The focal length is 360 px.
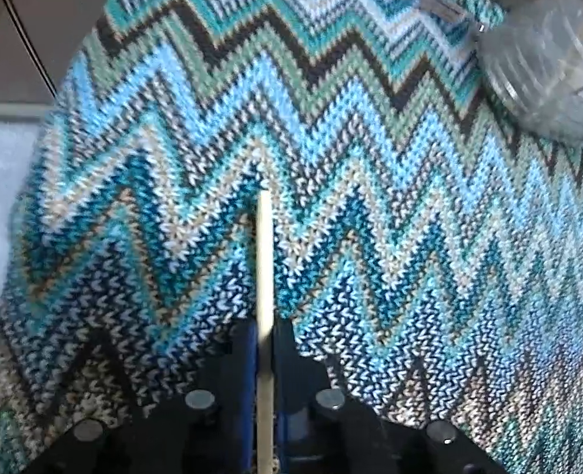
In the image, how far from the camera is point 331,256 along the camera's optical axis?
5.58 inches

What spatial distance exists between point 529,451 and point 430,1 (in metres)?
0.301

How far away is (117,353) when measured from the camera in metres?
0.102

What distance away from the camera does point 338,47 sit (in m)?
0.161

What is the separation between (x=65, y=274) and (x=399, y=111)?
16.1cm

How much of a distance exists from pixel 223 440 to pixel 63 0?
0.406 meters

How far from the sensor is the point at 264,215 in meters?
0.132

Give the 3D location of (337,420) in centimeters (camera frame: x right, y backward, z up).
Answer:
(1.1, -7.5, -4.2)

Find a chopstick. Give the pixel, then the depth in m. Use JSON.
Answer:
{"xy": [265, 261], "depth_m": 0.129}

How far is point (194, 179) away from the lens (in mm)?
126

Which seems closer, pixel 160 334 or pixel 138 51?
pixel 160 334

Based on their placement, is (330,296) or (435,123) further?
(435,123)

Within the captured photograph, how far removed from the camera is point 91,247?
0.105m

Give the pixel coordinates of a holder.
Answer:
(570, 67)

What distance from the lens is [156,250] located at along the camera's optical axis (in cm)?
11.6

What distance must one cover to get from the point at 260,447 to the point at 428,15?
25.1cm

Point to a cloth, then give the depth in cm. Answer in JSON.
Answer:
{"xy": [388, 167], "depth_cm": 15.7}

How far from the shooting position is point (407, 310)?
0.149 meters

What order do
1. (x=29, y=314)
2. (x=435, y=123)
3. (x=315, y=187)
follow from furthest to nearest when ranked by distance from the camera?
1. (x=435, y=123)
2. (x=315, y=187)
3. (x=29, y=314)

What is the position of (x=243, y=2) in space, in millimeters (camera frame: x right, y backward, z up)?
(-22, -151, 116)
